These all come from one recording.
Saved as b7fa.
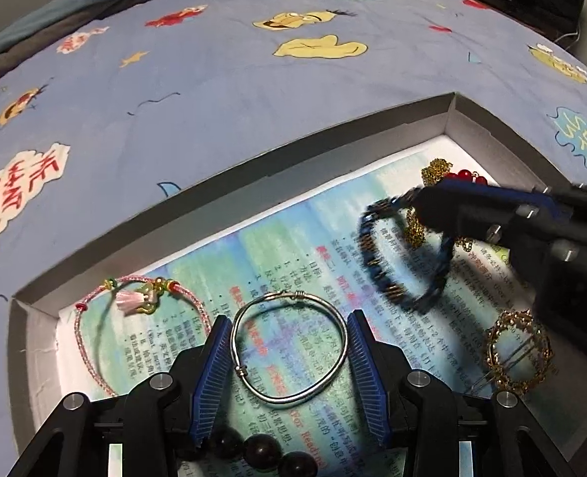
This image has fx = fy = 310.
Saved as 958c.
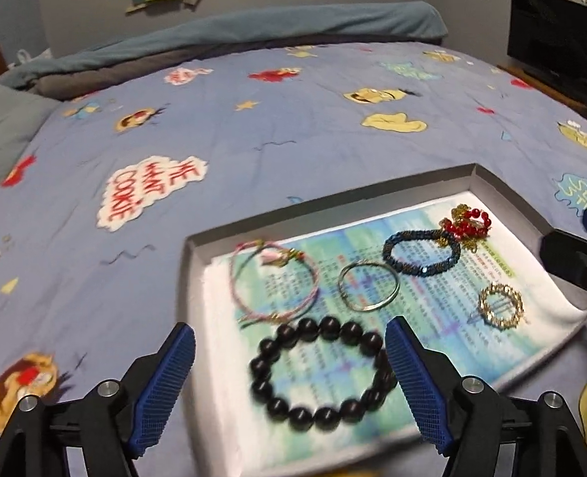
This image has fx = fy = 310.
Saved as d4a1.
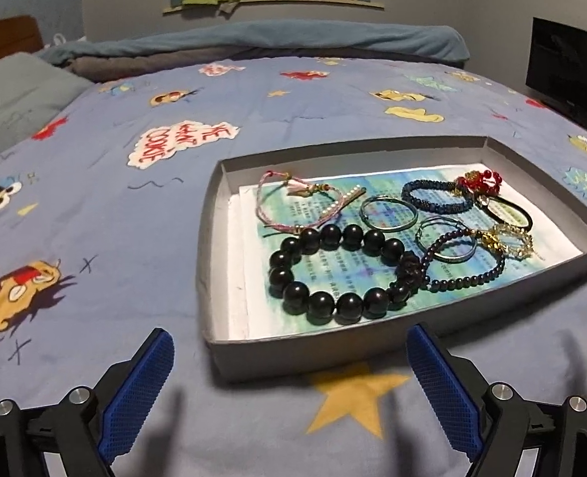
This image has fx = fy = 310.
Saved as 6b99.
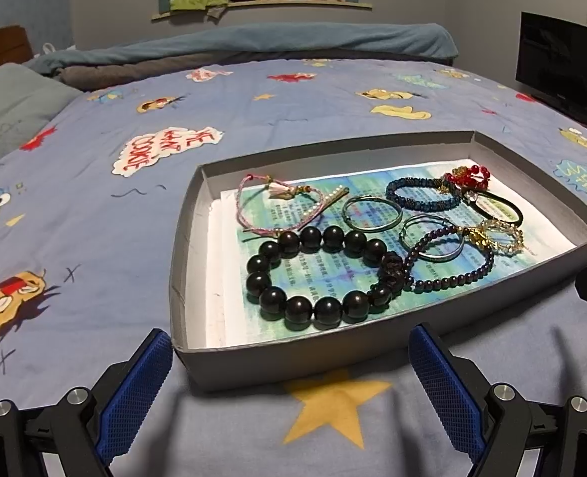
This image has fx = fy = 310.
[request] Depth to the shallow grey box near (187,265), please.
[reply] Roughly 169 mm.
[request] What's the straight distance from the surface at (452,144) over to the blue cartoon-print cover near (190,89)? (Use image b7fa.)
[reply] Roughly 231 mm.
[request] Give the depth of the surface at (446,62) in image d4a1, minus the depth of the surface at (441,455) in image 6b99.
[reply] 922 mm.
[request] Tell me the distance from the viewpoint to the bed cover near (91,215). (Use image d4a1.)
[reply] Roughly 253 mm.
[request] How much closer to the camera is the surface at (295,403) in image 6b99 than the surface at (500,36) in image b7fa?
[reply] 237 mm.
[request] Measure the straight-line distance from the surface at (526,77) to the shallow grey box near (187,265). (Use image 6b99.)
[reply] Roughly 1901 mm.
